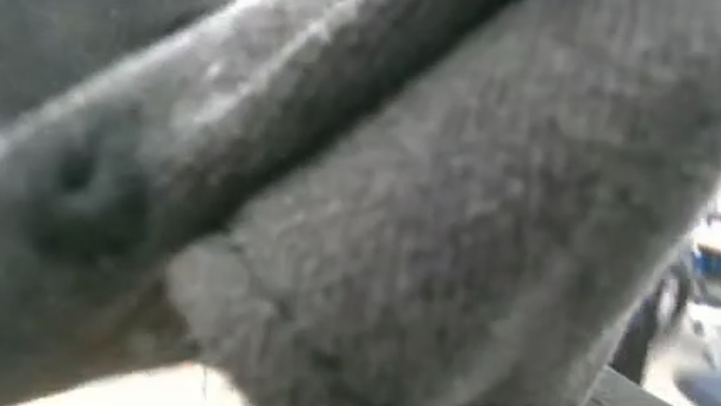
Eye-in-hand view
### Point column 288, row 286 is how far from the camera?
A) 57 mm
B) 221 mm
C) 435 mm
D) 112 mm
A)

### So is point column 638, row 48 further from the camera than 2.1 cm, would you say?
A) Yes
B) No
A)

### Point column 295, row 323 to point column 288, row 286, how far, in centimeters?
0.4 cm

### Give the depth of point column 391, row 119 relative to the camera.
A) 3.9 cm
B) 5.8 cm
B)

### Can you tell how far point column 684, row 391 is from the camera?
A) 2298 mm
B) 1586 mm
A)

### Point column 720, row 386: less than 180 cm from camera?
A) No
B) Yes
A)

